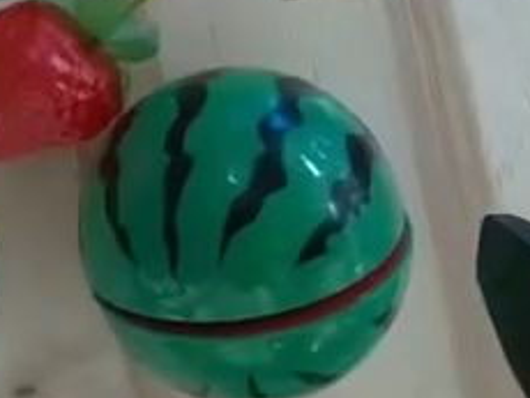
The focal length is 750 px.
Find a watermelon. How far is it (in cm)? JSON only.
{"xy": [243, 231], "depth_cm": 12.0}
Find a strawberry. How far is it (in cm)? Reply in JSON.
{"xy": [38, 74], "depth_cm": 14.2}
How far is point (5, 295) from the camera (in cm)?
16.8
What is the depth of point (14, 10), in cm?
14.7
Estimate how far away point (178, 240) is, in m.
0.12
